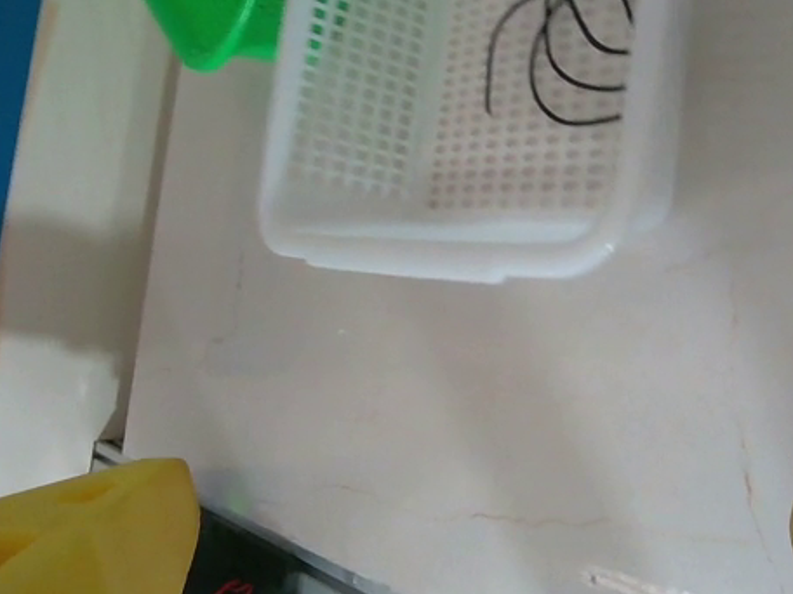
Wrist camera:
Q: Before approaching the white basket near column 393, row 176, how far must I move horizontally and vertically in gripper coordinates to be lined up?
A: Go 6.7cm to the left and 9.1cm down.
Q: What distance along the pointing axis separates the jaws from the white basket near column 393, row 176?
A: 36.7cm forward.
